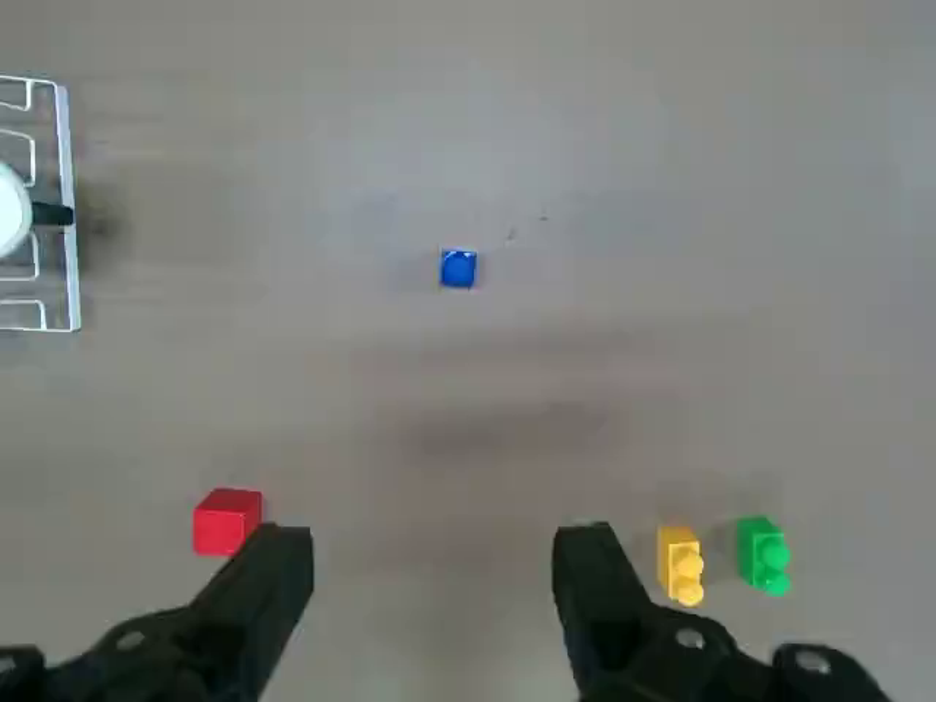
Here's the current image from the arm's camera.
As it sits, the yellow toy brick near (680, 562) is 50 mm tall.
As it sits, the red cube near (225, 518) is 50 mm tall.
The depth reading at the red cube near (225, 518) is 537 mm.
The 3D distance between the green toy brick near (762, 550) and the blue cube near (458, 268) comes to 409 mm.
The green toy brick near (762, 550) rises 52 mm from the tabletop.
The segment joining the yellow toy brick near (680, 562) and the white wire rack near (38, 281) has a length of 684 mm.
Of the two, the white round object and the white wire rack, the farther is the white wire rack.
